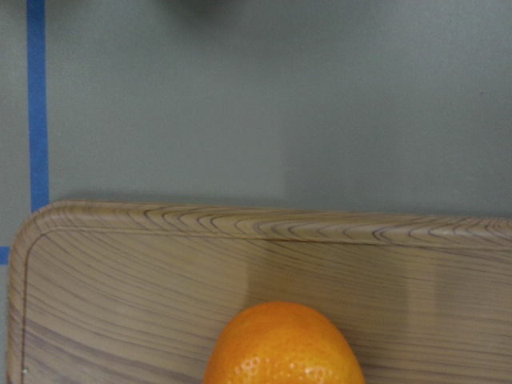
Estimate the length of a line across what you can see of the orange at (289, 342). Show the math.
Physical span ~ 5.5 cm
Opposite edges: (217, 342), (346, 342)
Span in the image = 346 - 217 = 129 px
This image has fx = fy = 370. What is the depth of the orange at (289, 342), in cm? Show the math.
Distance from the camera = focal length * physical span / span in the image = 370 * 5.5 / 129 = 15.8 cm
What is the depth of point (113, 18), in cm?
20.1
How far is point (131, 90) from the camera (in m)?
0.201
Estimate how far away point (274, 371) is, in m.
0.140
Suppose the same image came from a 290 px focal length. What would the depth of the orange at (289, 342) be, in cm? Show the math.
Distance from the camera = focal length * physical span / span in the image = 290 * 5.5 / 129 = 12.4 cm
